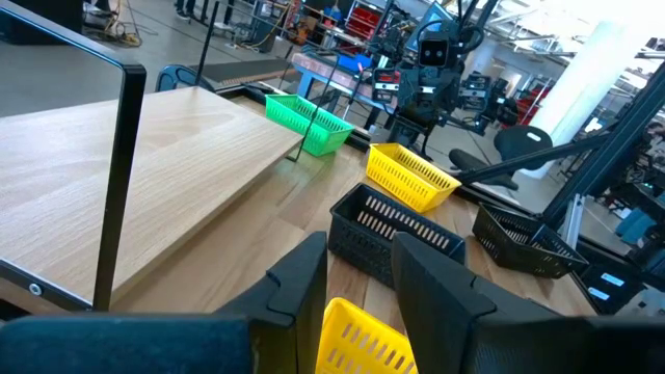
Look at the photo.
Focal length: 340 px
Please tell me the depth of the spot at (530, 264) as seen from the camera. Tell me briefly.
The z-distance from the camera to the spot at (530, 264) is 527 millimetres.
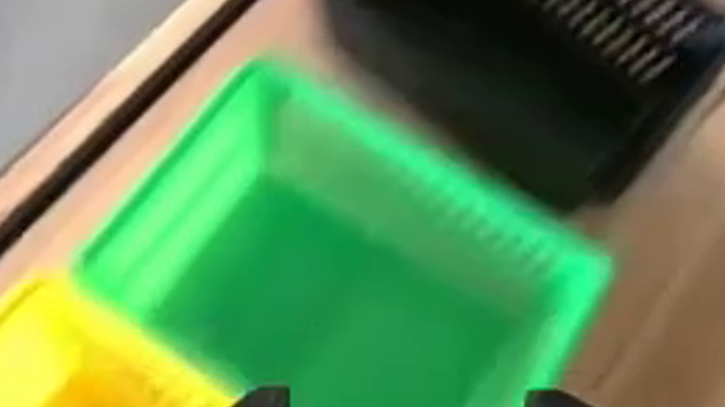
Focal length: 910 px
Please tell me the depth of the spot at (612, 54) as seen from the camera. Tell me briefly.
The z-distance from the camera to the spot at (612, 54) is 439 millimetres.
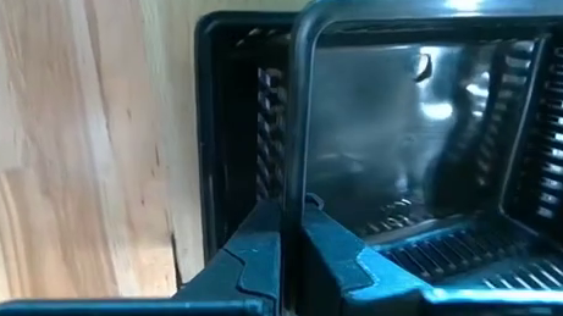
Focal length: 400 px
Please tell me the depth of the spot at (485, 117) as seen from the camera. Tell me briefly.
The z-distance from the camera to the spot at (485, 117) is 215 millimetres.
